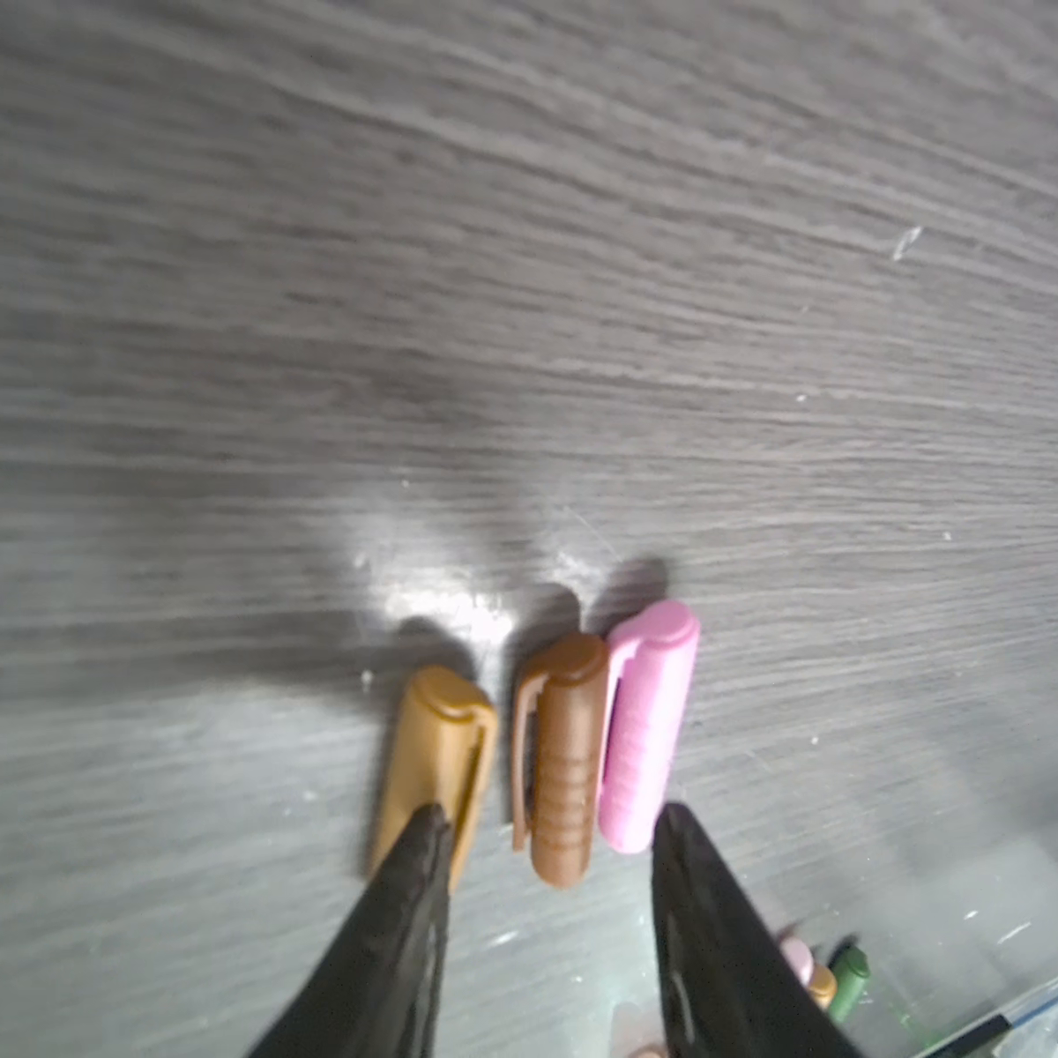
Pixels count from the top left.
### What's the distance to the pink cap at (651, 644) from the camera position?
about 10.7 cm

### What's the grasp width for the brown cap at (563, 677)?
about 1.7 cm

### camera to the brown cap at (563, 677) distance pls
about 10.2 cm

